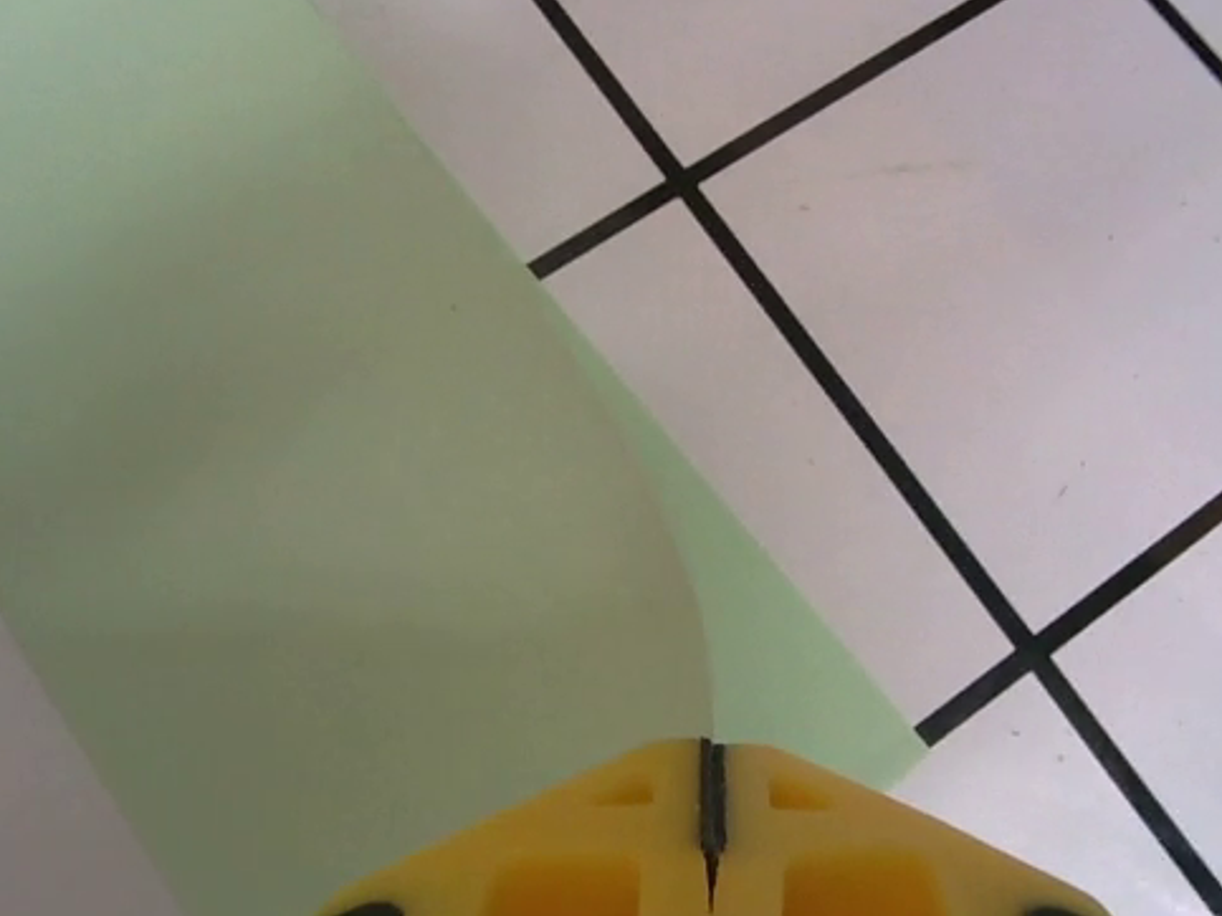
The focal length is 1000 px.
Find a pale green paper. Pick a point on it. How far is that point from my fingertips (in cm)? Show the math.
Where the fingertips would meet: pixel (713, 795), depth ≈ 9.4 cm
Pale green paper: pixel (294, 499), depth ≈ 16.2 cm
Ahead = object depth − fingertip depth = 16.2 − 9.4 = 6.8 cm
Right of the fingertips ≈ -6.7 cm
Down from the fingertips ≈ -2.3 cm
Distance = √(ahead² + right² + down²) = √(6.8² + (-6.7)² + (-2.3)²) = 9.8 cm
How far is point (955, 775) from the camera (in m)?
0.156
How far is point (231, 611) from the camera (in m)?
0.157
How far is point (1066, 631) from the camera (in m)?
0.163
